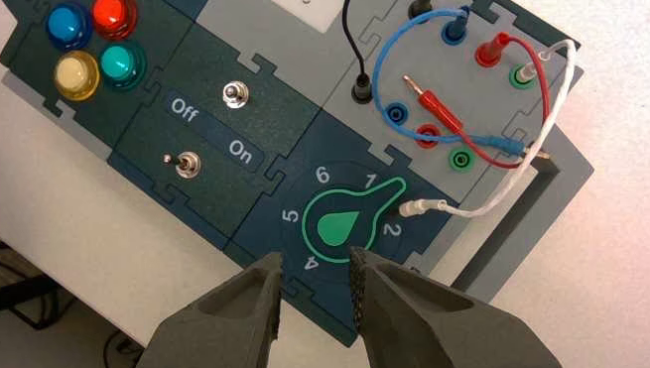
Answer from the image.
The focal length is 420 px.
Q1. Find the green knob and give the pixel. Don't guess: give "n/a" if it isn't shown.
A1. [350, 220]

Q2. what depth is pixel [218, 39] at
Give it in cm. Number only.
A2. 26.4

